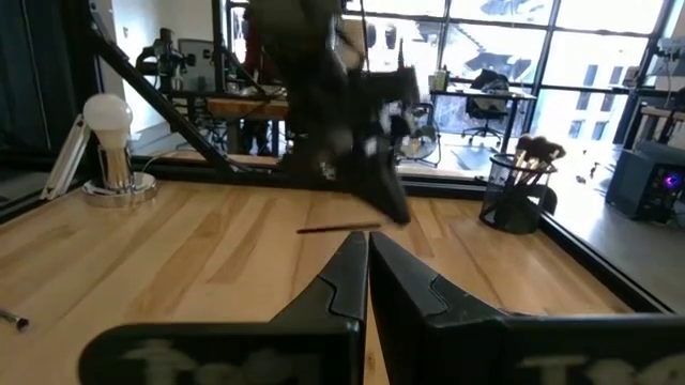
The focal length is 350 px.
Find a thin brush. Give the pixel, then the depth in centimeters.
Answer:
(337, 227), 48.4 centimeters

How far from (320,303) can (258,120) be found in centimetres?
175.9

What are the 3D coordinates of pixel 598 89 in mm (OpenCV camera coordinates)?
(2955, -1145, 3940)

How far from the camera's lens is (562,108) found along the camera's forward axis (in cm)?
402.5

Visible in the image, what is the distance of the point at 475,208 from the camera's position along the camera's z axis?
583 mm

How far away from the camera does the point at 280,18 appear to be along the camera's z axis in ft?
0.76

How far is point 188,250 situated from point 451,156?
3.71m

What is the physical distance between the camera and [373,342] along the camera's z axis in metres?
0.29

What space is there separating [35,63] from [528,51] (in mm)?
4724

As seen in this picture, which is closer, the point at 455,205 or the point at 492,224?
the point at 492,224

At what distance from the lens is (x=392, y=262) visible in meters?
0.08

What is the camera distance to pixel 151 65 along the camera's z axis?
1.47 metres

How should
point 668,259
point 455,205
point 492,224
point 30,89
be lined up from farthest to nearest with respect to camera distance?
point 30,89, point 668,259, point 455,205, point 492,224

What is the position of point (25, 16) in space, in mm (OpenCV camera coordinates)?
(-2176, -1193, 2387)

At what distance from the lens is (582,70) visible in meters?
3.97

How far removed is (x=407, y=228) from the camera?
19.48 inches

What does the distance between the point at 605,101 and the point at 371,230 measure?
4647mm

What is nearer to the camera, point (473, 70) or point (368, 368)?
point (368, 368)
